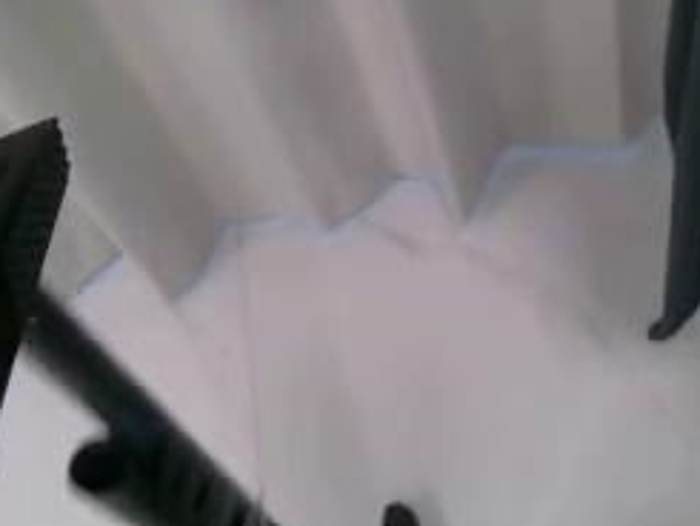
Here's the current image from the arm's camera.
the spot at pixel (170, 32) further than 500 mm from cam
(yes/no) yes
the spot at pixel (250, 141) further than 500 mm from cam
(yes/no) yes
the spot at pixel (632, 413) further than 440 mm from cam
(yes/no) yes
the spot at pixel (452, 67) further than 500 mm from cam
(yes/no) yes
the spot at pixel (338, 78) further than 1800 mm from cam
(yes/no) no
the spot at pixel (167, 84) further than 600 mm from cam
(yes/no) yes
